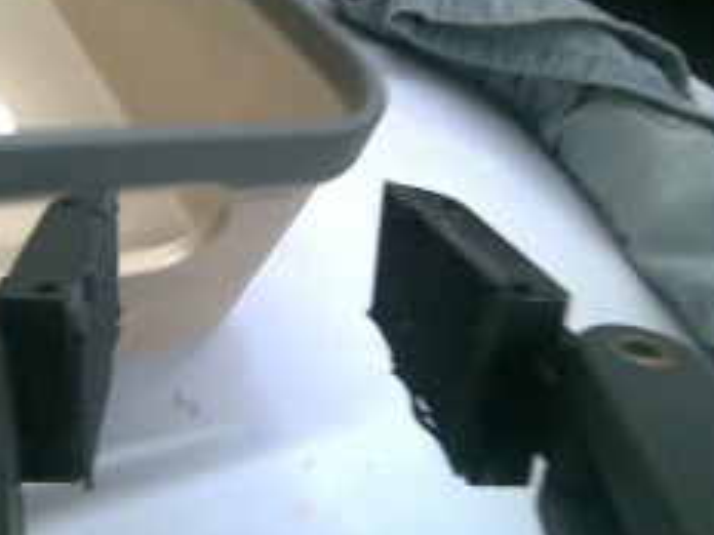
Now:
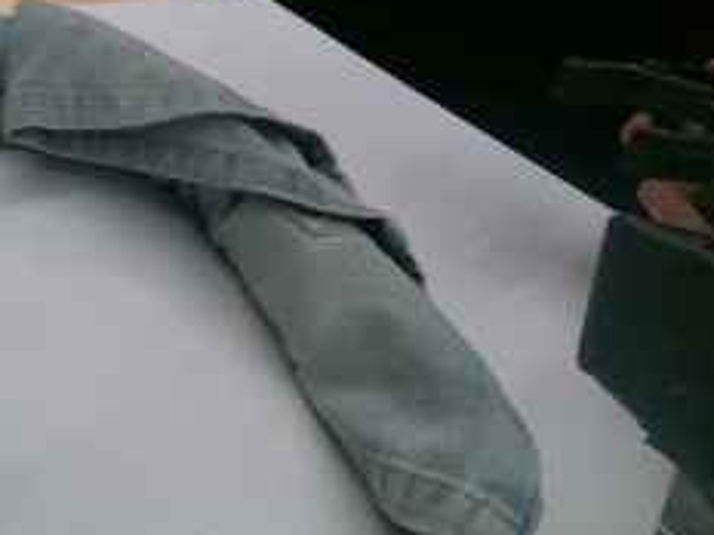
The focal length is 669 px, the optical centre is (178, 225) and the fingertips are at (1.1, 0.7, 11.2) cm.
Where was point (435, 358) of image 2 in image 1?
out of view
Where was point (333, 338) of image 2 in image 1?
[677, 212]
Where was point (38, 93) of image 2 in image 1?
out of view
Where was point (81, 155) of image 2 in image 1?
[440, 48]
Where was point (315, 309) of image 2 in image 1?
[662, 186]
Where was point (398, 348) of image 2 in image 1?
out of view
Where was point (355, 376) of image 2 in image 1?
[695, 246]
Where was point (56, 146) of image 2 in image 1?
[422, 36]
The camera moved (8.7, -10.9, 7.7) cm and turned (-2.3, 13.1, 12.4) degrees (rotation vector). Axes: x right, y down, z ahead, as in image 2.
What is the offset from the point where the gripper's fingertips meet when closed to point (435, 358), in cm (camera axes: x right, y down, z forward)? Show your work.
In image 1: out of view, so can't triangulate
Depth by eye ≈ 25.5 cm
Right of the camera = (x − centre x) × depth ÷ focal length = (435 − 178) × 25.5 ÷ 669 = 9.8 cm
Down from the camera = (y − centre y) × depth ÷ focal length = (358 − 225) × 25.5 ÷ 669 = 5.1 cm
Offset = (right, down, depth) − fingertips = (9.8, 5.1, 25.5) − (1.1, 0.7, 11.2) = (8.7, 4.4, 14.3) cm
Between the fingers? no
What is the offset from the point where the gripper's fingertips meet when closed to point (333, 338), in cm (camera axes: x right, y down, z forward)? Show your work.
In image 1: (677, 212)
Lens distortion: small
Corrected for the turn = (677, 212) rotated by (2.3, -13.1, -12.4) degrees = (458, 110)
Parallax in y = 110 − 338 = -228 px
Pixels from centre = 110 − 225 = -115 px
Depth = (focal length × move down − pixels from centre × move ahead) ÷ parallax = (669 × (-10.9) − (-115) × 7.7) ÷ (-228) = (-7292.1 − (-885.5)) ÷ (-228) = -6406.6 ÷ (-228) = 28.1 cm
Right of the camera = (x − centre x) × depth ÷ focal length = (333 − 178) × 28.1 ÷ 669 = 6.5 cm
Down from the camera = (y − centre y) × depth ÷ focal length = (338 − 225) × 28.1 ÷ 669 = 4.7 cm
Offset = (right, down, depth) − fingertips = (6.5, 4.7, 28.1) − (1.1, 0.7, 11.2) = (5.4, 4.0, 16.9) cm
Between the fingers? no
